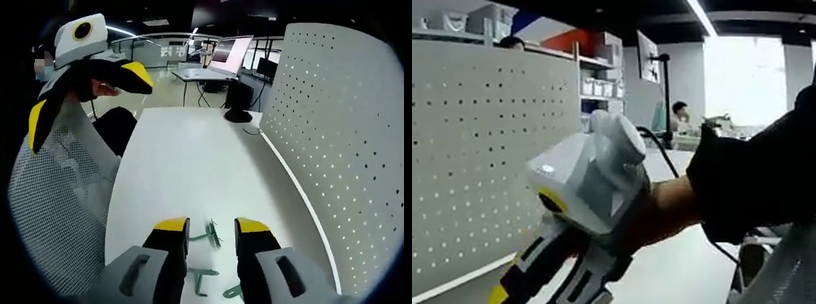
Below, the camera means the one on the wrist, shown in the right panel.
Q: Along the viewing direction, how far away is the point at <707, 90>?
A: 564 centimeters
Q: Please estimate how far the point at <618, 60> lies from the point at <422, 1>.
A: 348 centimeters
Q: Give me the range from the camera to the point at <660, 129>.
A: 238 centimeters
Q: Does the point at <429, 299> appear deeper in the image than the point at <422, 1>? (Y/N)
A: N
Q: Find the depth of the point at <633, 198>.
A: 21 centimeters
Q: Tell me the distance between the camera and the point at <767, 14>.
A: 455 centimeters
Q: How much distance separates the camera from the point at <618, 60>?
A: 521 centimeters
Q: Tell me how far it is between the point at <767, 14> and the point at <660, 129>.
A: 413 centimeters
